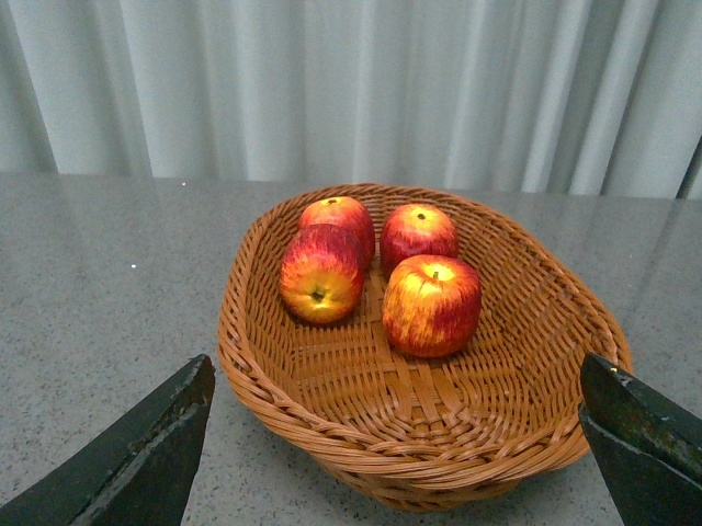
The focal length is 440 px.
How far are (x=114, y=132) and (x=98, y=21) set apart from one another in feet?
0.502

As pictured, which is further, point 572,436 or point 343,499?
point 343,499

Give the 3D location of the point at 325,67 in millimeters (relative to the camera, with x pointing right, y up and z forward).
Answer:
(-36, 283, 609)

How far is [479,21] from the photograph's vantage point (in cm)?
56.0

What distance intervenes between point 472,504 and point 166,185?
0.594m

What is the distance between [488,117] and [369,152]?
181 millimetres

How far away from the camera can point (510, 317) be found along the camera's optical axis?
0.342m

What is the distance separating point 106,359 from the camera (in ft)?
1.042

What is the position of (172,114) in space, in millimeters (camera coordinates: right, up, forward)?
(-260, 227, 636)

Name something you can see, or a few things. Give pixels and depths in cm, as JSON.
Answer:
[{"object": "apple basket", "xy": [527, 406], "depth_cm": 27.2}]

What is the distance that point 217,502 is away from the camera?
0.743 ft

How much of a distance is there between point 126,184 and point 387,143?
0.394 m

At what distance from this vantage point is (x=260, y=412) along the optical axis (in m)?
0.194

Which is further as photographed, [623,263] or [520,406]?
[623,263]

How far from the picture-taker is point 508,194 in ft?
2.181

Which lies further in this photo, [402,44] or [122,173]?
[122,173]

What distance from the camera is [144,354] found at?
324mm

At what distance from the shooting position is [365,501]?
229mm
